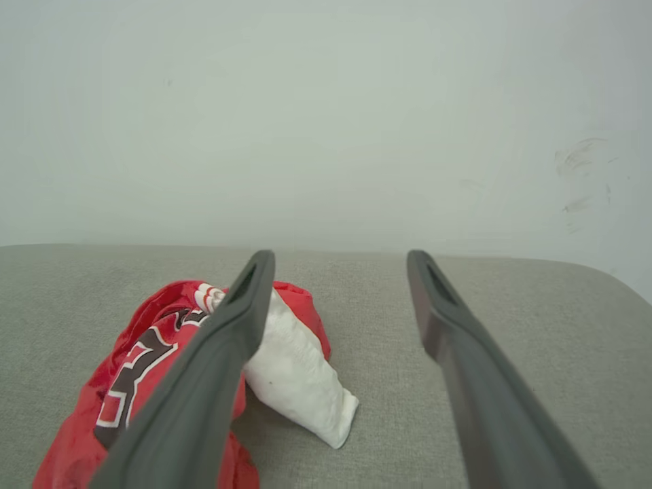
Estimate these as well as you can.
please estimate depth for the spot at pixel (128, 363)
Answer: 20.8 cm.
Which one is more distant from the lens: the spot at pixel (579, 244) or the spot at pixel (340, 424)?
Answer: The spot at pixel (579, 244).
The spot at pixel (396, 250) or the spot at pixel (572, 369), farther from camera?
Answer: The spot at pixel (396, 250).
